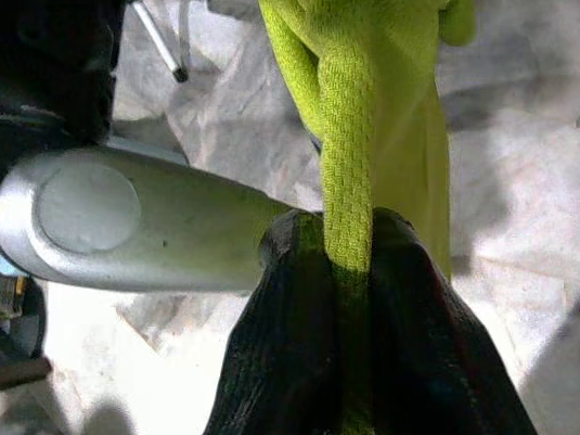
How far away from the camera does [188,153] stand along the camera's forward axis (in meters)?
1.033

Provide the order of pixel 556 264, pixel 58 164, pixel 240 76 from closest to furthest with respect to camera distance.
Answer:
1. pixel 58 164
2. pixel 556 264
3. pixel 240 76

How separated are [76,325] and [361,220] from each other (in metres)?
1.225

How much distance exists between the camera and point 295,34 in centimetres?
10.2

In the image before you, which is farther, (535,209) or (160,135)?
(160,135)

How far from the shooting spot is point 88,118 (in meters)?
0.265

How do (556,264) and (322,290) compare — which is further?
(556,264)

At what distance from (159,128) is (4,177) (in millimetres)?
898

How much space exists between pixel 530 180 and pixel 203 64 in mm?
770

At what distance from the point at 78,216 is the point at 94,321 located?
0.991 metres

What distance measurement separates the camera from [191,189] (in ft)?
0.847

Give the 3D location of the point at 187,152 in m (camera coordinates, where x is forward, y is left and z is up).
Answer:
(1.035, 0.245, 0.155)

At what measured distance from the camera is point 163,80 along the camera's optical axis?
3.634ft

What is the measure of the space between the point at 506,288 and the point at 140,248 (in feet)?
2.189

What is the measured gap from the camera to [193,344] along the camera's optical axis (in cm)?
97.0

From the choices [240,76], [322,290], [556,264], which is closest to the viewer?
[322,290]

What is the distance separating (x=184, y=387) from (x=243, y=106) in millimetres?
630

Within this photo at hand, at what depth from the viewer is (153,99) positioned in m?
1.116

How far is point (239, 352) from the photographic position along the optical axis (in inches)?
2.42

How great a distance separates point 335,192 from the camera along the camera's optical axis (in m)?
0.070

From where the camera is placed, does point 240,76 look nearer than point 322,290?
No

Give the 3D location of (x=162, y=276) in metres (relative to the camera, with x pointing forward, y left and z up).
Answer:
(0.252, 0.073, -0.033)

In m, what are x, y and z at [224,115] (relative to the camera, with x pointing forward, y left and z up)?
(0.988, 0.149, 0.232)
